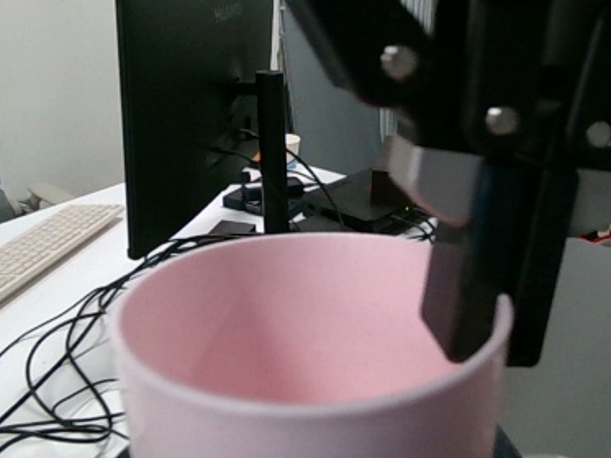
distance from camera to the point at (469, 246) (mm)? 117 millimetres, roughly.
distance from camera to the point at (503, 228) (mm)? 115 millimetres, roughly.
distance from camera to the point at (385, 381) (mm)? 144 millimetres, roughly.
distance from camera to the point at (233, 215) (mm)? 1243 millimetres, roughly.
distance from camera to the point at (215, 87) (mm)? 913 millimetres, roughly.
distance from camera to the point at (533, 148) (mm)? 114 millimetres, roughly.
